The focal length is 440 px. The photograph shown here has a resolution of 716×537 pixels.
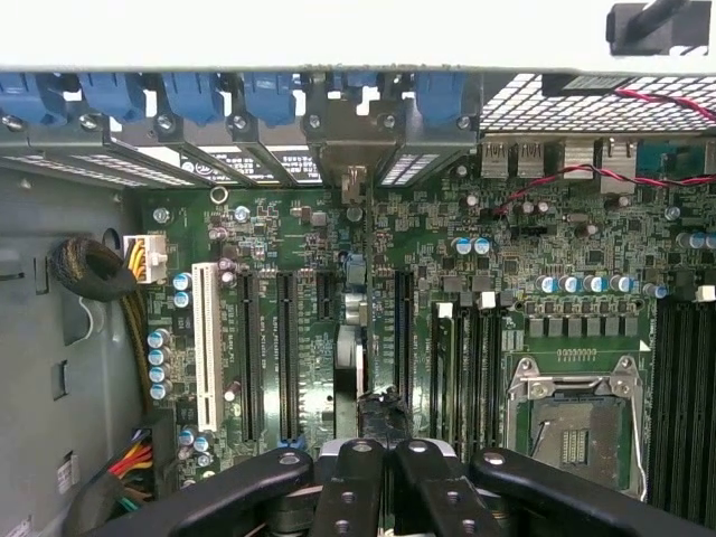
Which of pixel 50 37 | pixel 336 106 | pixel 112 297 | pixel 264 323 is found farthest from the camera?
pixel 264 323

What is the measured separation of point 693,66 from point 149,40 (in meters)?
0.10

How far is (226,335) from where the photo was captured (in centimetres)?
23.3

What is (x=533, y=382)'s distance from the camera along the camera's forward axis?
236 millimetres

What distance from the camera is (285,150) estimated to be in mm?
138

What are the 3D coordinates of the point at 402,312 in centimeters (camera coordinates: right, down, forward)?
(2.4, 2.1, 23.3)

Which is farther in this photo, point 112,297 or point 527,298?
point 527,298

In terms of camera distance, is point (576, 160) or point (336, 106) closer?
point (336, 106)

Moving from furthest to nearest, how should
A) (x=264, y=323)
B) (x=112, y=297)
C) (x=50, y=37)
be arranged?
(x=264, y=323), (x=112, y=297), (x=50, y=37)

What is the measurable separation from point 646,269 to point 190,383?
253mm

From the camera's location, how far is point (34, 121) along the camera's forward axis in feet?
0.37

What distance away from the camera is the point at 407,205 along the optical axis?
231mm

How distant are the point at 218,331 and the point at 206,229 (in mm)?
54

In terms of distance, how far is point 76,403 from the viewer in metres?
0.18

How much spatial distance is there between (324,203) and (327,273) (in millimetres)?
37

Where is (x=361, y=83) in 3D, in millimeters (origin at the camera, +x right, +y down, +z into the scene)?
(1, -49, 114)

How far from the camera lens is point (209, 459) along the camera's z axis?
0.24m

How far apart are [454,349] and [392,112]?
15.0 cm

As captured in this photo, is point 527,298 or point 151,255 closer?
point 151,255

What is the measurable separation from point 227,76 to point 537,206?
16.7 centimetres

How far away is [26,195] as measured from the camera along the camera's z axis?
0.509 ft

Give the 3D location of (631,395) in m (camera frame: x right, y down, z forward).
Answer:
(0.150, 0.067, 0.238)

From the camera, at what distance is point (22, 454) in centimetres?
15.4
